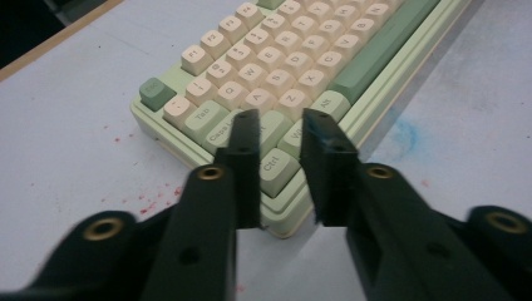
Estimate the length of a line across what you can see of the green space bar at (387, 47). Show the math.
Real size ≈ 1.7 cm
Endpoints: (375, 36), (394, 54)
Size in pixels = √((394 - 375)² + (54 - 36)²) = 26 px
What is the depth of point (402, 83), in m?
0.168
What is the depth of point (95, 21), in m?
0.358
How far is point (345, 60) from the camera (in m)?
0.168
